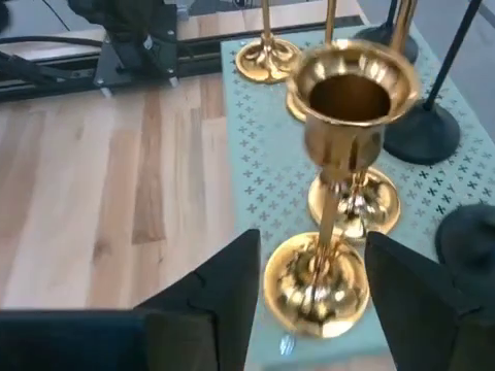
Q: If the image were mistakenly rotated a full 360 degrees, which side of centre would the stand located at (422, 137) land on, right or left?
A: right
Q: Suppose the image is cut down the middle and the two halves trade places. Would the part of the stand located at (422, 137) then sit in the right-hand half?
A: no
